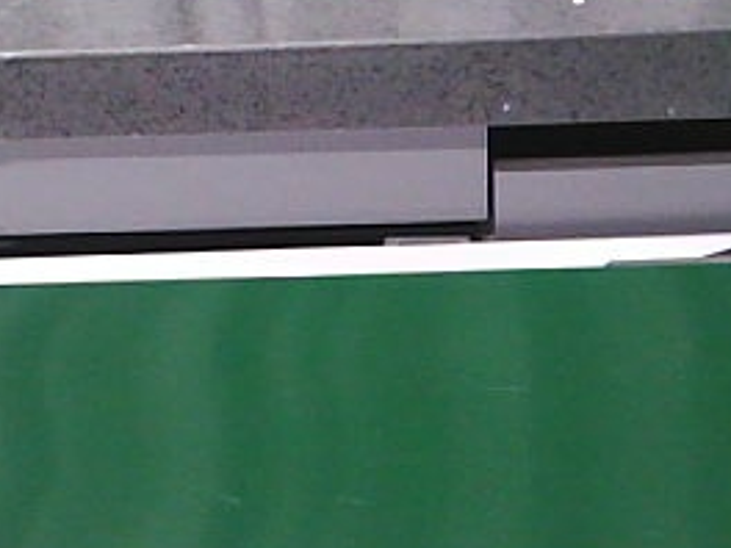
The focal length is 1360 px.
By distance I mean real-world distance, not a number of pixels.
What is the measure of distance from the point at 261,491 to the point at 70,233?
0.336m

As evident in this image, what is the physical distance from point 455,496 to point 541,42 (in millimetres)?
296

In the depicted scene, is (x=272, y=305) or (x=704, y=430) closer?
(x=704, y=430)

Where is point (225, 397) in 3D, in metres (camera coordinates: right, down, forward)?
(-0.038, 0.034, 0.371)

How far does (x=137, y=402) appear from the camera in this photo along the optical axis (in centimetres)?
37.1

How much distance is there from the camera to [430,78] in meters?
0.583

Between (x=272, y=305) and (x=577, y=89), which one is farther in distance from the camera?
(x=577, y=89)

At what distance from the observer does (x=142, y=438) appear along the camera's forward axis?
355 millimetres

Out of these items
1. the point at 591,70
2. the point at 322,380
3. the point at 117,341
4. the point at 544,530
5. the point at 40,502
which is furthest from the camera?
the point at 591,70

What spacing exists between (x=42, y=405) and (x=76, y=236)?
0.277 meters

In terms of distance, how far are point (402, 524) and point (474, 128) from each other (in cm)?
30.9

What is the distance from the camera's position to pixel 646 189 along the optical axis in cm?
61.5

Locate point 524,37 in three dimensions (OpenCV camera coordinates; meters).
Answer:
(0.066, -0.099, 0.573)

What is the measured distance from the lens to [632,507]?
0.314 m

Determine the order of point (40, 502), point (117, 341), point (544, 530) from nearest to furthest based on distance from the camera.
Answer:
point (544, 530) → point (40, 502) → point (117, 341)

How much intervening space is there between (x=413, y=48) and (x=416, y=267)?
0.314 ft

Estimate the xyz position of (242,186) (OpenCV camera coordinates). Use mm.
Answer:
(-56, -40, 623)

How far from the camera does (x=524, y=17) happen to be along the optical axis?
601 mm

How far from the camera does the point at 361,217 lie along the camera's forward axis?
0.628 metres

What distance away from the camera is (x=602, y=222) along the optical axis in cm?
62.4

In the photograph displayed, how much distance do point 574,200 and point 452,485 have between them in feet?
1.026

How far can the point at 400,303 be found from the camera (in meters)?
0.414

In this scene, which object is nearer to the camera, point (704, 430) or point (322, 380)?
point (704, 430)
